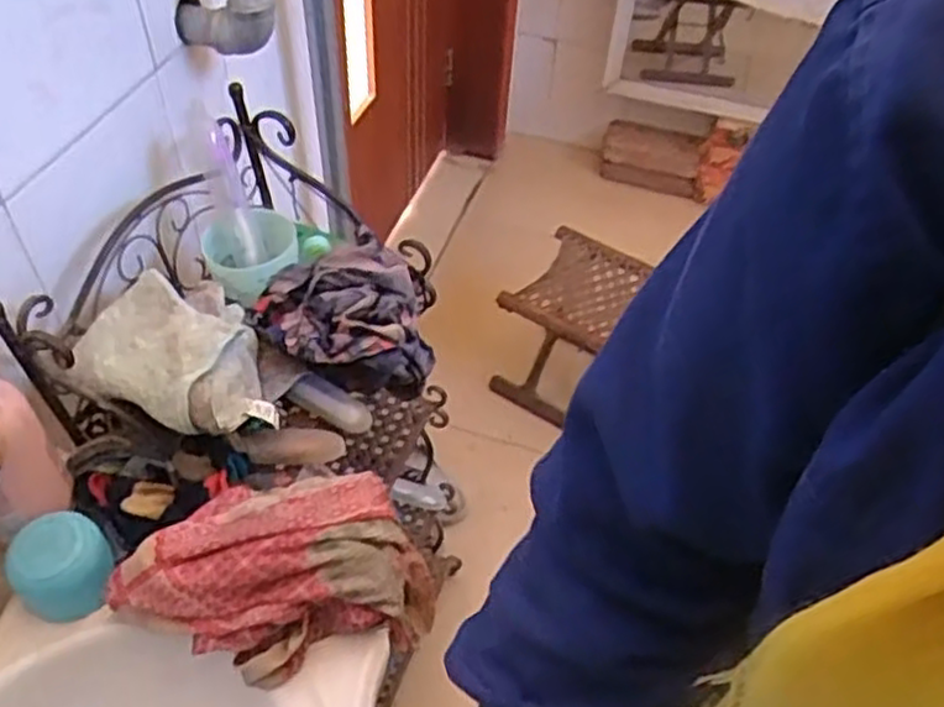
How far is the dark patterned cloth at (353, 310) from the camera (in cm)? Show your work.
Edges: (250, 310), (425, 310)
Actual size ≈ 15.3 cm
Size in the image = 425 - 250 = 175 px
Focal length ≈ 840 px
Distance from the camera = focal length × actual size / size in the image = 840 × 15.3 / 175 = 73.4 cm
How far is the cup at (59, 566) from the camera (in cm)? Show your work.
Edges: (59, 511), (59, 622)
Actual size ≈ 7.8 cm
Size in the image = 622 - 511 = 111 px
Distance from the camera = focal length × actual size / size in the image = 840 × 7.8 / 111 = 59.0 cm
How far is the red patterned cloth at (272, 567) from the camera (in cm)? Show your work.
Edges: (110, 608), (399, 522)
Actual size ≈ 21.0 cm
Size in the image = √((399 - 110)² + (608 - 522)²) = 302 px
Distance from the camera = focal length × actual size / size in the image = 840 × 21.0 / 302 = 58.4 cm
